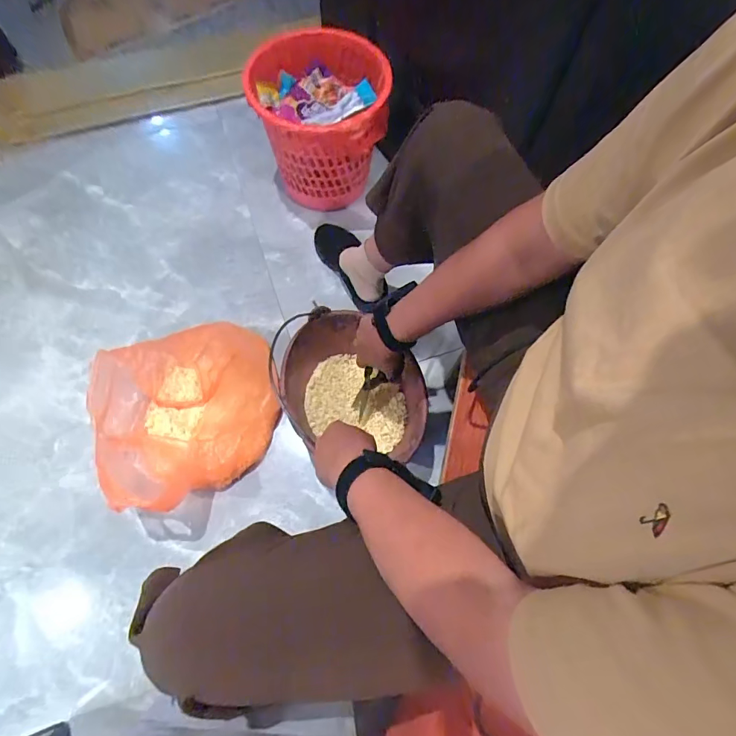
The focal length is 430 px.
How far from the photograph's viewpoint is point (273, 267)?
37.40 inches

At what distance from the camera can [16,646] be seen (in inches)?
27.97

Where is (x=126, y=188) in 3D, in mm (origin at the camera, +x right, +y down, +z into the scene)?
(-591, -438, 1062)

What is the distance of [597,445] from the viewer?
0.233 m

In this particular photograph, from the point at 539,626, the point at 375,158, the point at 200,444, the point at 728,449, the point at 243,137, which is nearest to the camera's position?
the point at 728,449

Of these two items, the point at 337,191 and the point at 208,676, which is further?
the point at 337,191

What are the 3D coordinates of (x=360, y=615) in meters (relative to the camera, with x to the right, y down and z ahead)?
(-0.006, 0.191, 0.334)

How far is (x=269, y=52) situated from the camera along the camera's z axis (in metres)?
0.846

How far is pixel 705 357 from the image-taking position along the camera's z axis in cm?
20.2

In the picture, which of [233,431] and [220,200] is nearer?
[233,431]

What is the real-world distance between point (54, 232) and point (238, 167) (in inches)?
17.35

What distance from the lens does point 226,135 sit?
41.96 inches

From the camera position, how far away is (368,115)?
2.660 ft

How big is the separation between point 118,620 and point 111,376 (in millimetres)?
404

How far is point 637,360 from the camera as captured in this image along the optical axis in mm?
231

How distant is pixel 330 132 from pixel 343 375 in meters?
0.432

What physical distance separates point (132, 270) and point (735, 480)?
1045mm

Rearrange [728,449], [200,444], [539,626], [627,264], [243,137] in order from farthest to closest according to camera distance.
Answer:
[243,137]
[200,444]
[627,264]
[539,626]
[728,449]

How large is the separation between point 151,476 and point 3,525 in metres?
0.293

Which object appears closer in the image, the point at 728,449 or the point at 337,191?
the point at 728,449

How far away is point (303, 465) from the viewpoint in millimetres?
838

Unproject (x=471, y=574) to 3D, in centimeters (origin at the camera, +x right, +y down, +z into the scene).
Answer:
(6.9, 13.7, 28.8)

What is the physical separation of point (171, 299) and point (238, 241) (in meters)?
0.186
